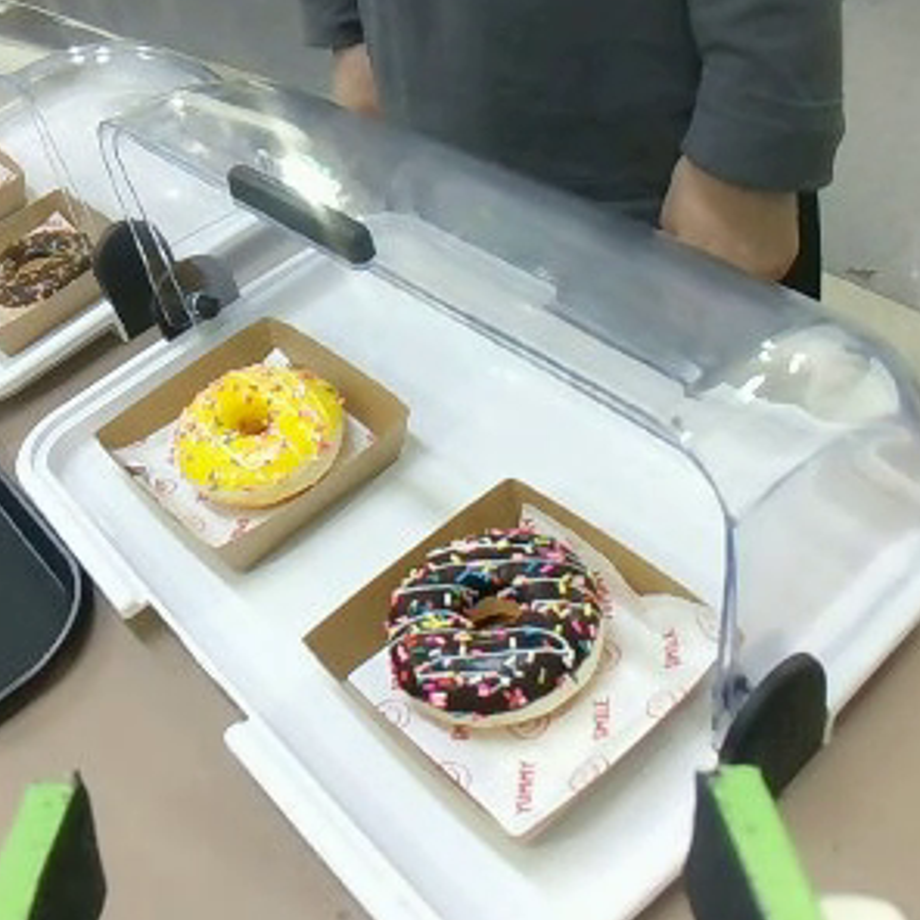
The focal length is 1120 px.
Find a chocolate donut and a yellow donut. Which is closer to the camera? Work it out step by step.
Chocolate donut: pixel (495, 623), depth ≈ 45.6 cm
Yellow donut: pixel (262, 430), depth ≈ 60.4 cm
Depths: 45.6 < 60.4
Closer to the camera: chocolate donut
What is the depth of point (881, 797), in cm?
39.3
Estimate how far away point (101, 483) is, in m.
0.629
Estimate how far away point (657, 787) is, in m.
0.420
